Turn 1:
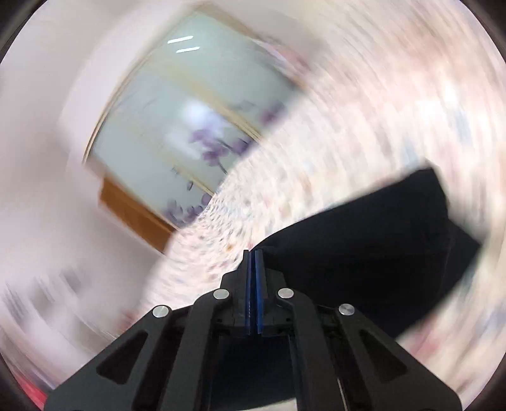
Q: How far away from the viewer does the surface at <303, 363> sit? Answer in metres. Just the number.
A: 0.04
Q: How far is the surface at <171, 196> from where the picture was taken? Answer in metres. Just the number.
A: 2.30
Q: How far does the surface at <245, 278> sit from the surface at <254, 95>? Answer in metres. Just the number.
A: 2.14
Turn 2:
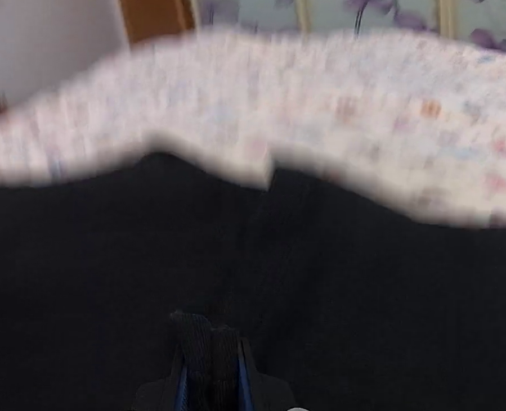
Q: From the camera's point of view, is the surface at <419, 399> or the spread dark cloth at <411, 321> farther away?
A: spread dark cloth at <411, 321>
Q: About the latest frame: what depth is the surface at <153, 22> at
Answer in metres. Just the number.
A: 2.68
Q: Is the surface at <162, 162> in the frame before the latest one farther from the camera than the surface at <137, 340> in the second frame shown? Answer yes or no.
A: yes
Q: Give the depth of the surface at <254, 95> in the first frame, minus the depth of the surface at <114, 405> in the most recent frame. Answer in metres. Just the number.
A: 1.74
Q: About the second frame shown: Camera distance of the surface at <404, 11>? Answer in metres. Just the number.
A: 1.61
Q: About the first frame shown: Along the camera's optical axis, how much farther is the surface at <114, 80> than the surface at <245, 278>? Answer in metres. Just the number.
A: 1.47
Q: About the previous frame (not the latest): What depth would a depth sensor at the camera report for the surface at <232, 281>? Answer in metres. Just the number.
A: 0.09
